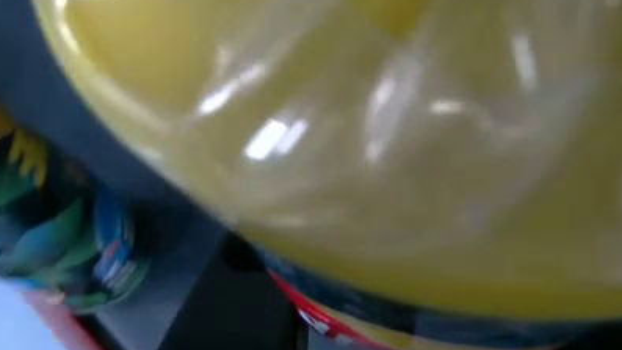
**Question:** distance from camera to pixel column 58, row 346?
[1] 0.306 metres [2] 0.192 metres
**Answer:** [1] 0.306 metres

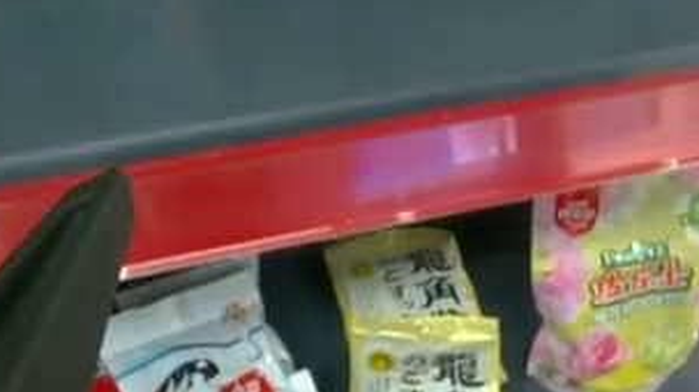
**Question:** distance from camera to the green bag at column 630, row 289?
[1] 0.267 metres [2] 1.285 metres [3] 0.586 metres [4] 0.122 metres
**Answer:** [3] 0.586 metres

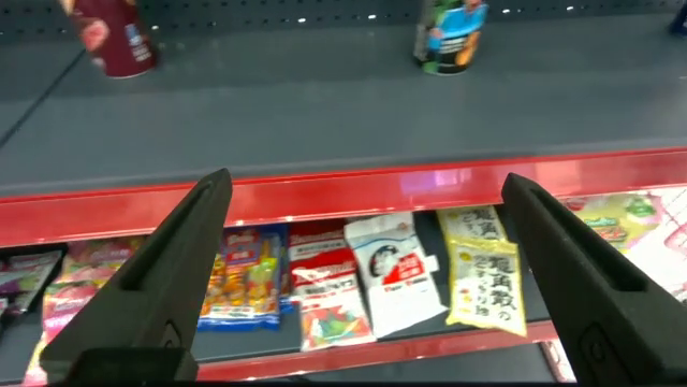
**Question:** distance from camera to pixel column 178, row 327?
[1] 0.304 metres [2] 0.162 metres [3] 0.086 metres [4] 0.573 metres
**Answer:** [3] 0.086 metres

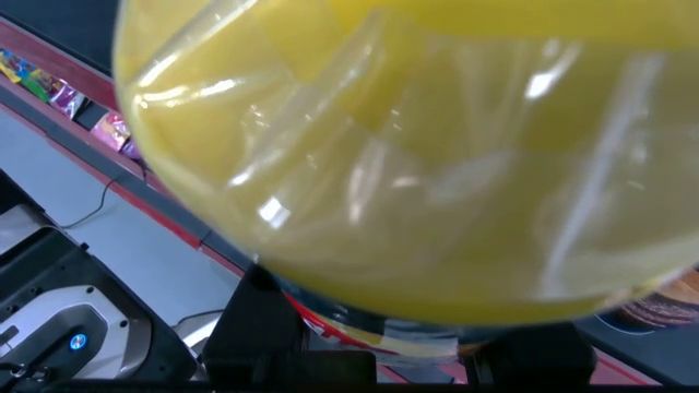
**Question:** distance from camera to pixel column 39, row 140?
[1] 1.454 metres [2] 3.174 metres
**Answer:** [1] 1.454 metres

